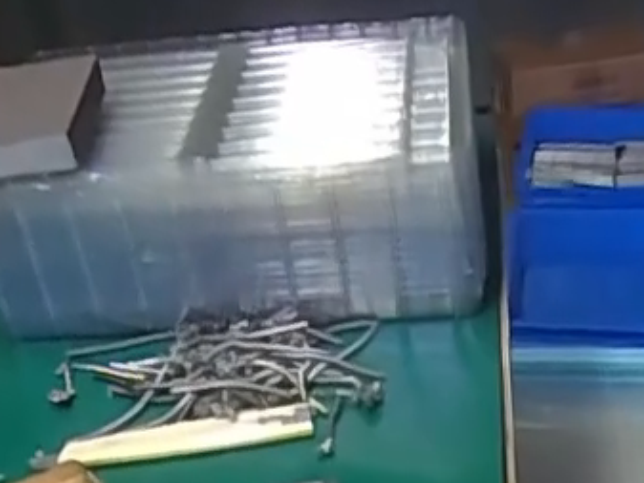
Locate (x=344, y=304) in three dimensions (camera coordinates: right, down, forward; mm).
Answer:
(12, 33, 573)

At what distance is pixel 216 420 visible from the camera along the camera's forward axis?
0.515 meters

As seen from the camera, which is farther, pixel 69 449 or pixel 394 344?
pixel 394 344

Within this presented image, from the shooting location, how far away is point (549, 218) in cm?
162.7

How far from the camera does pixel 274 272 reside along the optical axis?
564mm

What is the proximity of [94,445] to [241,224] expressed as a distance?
131 mm

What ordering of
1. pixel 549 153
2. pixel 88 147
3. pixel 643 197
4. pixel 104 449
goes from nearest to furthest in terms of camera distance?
pixel 104 449
pixel 88 147
pixel 643 197
pixel 549 153

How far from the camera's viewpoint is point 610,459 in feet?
2.808

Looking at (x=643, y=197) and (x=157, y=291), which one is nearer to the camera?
(x=157, y=291)

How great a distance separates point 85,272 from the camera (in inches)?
22.37

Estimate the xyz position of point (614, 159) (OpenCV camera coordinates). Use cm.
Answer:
(49.8, -14.2, 189.8)

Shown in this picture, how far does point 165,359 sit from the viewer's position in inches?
22.19

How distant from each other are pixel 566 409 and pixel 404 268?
41.6 centimetres

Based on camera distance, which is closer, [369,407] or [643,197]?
[369,407]

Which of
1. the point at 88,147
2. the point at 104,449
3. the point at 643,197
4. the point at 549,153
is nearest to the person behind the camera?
the point at 104,449

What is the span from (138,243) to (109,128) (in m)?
0.075

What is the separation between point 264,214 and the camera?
0.545 metres

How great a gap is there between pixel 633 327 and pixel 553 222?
240mm

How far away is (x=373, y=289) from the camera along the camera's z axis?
0.566 m

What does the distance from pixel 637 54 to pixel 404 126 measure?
1698 millimetres

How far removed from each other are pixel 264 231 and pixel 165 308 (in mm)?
78

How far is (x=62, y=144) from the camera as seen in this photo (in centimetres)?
53.8

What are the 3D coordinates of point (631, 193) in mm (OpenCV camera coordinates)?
(446, -70, 1607)
